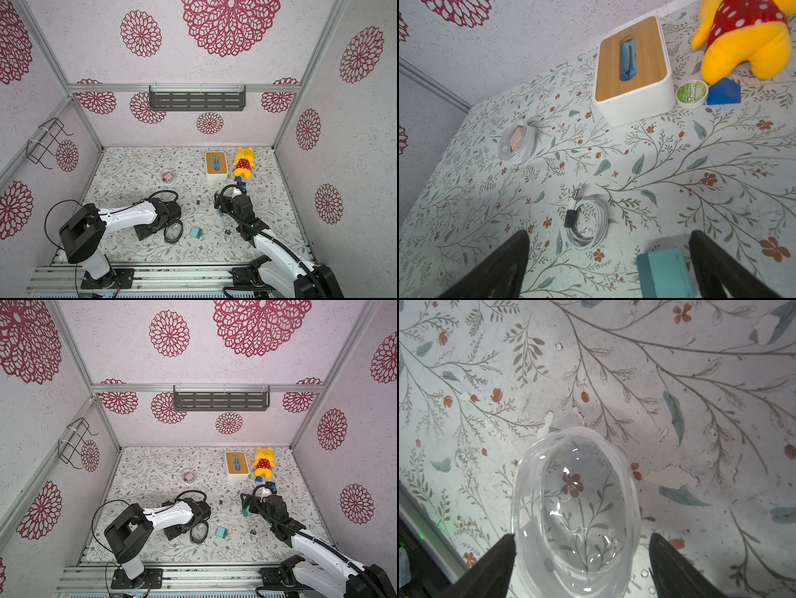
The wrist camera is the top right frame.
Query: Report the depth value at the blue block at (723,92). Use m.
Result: I'd say 0.216 m.
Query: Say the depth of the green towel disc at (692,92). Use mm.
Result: Approximately 243 mm.
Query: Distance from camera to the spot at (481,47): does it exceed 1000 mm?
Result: No
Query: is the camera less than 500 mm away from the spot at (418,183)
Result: No
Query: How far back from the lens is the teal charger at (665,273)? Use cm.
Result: Approximately 15.5 cm.
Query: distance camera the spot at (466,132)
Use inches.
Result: 25.2 in, roughly.
